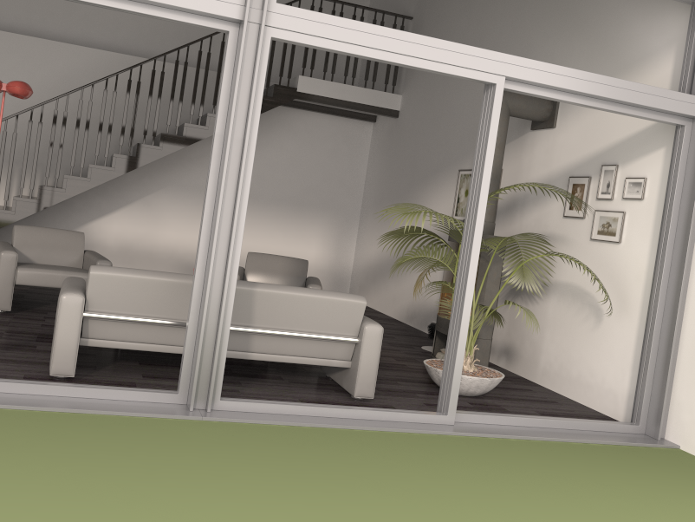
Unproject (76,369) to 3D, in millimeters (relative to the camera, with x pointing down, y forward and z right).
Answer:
(699, 4895, -1740)

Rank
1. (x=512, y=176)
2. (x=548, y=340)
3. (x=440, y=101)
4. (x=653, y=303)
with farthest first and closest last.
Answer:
(x=440, y=101), (x=512, y=176), (x=548, y=340), (x=653, y=303)

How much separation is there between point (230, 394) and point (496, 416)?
173cm

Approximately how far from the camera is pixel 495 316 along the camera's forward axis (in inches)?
251

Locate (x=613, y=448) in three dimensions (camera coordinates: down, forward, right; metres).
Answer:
(1.19, 5.02, 1.69)

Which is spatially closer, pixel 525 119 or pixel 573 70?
pixel 573 70

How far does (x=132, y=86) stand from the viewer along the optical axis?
411 inches

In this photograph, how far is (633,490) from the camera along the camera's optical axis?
4.20m

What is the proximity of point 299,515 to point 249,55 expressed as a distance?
8.09 ft

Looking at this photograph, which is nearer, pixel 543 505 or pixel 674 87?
pixel 543 505

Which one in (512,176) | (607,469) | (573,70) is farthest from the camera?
(512,176)

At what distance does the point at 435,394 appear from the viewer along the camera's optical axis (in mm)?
5825

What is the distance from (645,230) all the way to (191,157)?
6782mm

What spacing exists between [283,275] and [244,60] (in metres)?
3.89

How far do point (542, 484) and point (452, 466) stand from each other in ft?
1.50

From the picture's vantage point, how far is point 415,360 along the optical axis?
715cm

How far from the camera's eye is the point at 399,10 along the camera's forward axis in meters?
11.1

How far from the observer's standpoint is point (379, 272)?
1068 cm

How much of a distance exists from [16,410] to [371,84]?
29.5 feet

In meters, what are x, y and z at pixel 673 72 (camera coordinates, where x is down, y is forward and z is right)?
(-1.39, 5.71, 2.40)

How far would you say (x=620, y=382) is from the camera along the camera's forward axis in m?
5.89

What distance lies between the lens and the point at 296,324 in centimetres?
507

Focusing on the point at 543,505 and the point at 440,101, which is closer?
the point at 543,505
